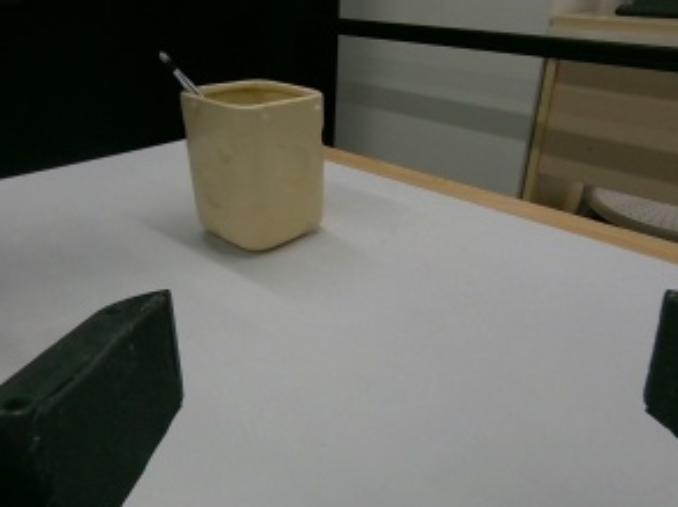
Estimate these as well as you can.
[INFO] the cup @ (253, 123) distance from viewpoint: 12.8in
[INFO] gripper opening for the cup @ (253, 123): 3.8in
